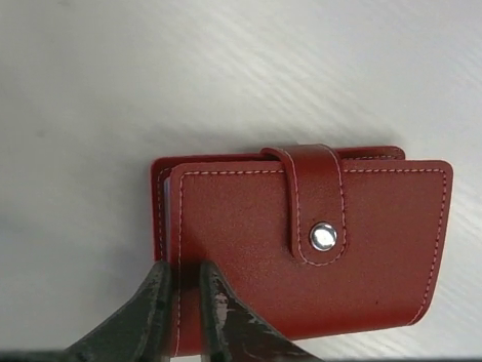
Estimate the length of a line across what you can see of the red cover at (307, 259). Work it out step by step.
Actual size ≈ 7.0 cm
Endpoints: (297, 145), (314, 336)
Apparent size = √((314 - 297)² + (336 - 145)²) = 192 px
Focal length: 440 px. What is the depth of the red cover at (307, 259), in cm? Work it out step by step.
Distance = focal length × actual size / apparent size = 440 × 7.0 / 192 = 16.0 cm
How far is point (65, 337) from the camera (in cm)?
16.9
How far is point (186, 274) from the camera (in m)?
0.148
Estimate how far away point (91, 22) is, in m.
0.144
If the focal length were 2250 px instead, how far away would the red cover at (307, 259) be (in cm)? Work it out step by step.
Distance = focal length × actual size / apparent size = 2250 × 7.0 / 192 = 82.0 cm
